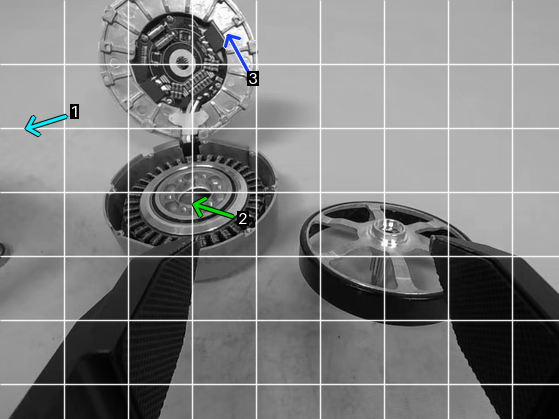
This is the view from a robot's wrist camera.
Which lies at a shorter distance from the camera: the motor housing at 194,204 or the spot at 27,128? the motor housing at 194,204
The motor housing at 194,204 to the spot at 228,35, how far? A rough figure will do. 11cm
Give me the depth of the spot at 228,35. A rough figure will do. 21cm
